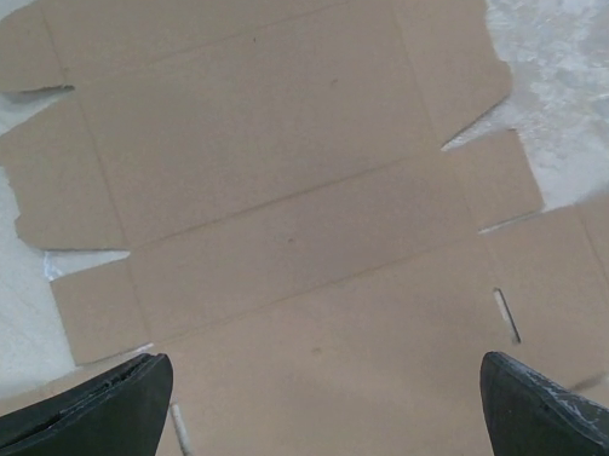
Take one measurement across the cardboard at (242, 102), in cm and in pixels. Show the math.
Actual size ~ 26.3 cm
Endpoints: (7, 171), (487, 32)
Size in the image = sqrt((487 - 7)**2 + (171 - 32)**2) = 500 px
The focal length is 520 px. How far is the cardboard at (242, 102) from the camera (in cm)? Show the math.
Distance = focal length * actual size / size in the image = 520 * 26.3 / 500 = 27.4 cm
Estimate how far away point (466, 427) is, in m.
0.267
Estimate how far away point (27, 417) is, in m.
0.093
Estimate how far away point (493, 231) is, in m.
0.275
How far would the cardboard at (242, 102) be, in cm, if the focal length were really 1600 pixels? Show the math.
Distance = focal length * actual size / size in the image = 1600 * 26.3 / 500 = 84.2 cm
